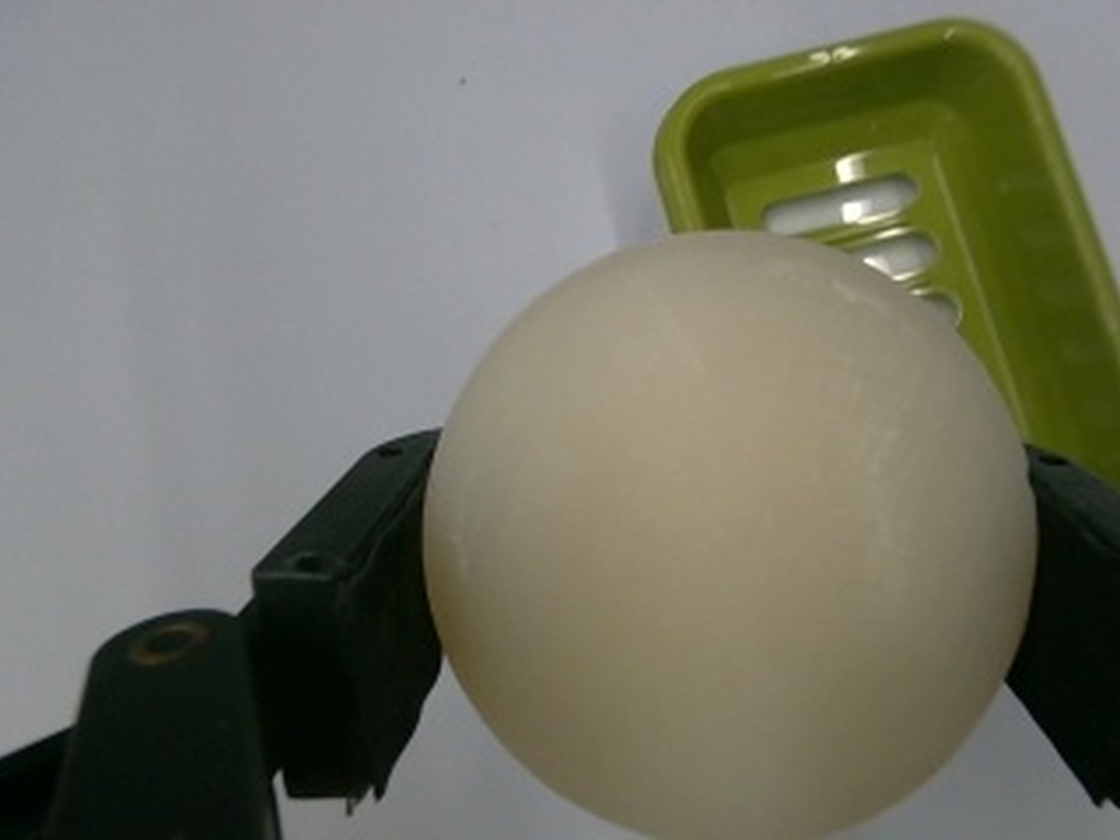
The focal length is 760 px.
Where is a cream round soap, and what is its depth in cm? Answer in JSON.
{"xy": [729, 519], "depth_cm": 7.1}
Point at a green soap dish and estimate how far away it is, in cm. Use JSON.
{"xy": [873, 145], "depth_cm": 20.0}
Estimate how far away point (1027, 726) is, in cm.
18.5
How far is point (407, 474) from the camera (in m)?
0.084
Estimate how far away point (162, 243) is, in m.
0.216
